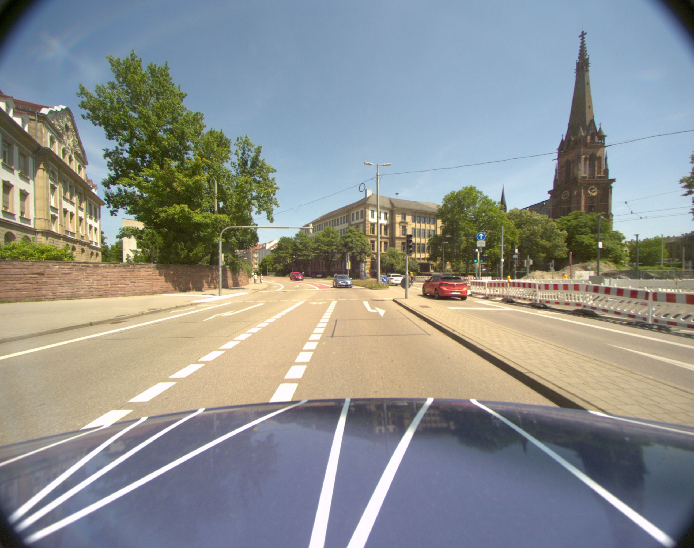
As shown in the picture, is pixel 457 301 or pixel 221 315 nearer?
pixel 221 315

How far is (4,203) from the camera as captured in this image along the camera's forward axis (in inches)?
870

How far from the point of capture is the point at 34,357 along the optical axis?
5381 millimetres

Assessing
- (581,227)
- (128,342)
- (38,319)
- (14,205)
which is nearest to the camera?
(128,342)

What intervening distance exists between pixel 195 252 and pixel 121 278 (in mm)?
4820

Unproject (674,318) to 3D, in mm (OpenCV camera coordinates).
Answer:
(12677, 1634, 9471)

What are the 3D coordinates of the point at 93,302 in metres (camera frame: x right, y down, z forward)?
(-14.73, 1.48, 14.08)

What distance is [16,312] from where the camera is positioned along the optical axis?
10.3 meters

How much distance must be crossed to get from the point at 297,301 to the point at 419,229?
63.3m

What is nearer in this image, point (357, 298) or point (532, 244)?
point (357, 298)

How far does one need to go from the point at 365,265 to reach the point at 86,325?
163ft

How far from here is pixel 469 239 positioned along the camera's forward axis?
4955 centimetres

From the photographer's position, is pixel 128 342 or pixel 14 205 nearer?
pixel 128 342

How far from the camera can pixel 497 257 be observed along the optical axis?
4867 cm

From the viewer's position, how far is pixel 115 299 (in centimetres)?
1550

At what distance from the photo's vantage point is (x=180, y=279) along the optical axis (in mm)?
20018

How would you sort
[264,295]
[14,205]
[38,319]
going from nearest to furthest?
[38,319] < [264,295] < [14,205]

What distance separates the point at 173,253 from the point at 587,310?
79.2ft

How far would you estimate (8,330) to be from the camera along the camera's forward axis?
7363mm

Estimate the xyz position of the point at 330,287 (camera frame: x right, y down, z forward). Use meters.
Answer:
(-2.01, 1.27, 27.78)

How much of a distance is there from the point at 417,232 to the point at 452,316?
66087 millimetres

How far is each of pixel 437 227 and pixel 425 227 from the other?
423 cm

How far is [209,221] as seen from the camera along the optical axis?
23.0m
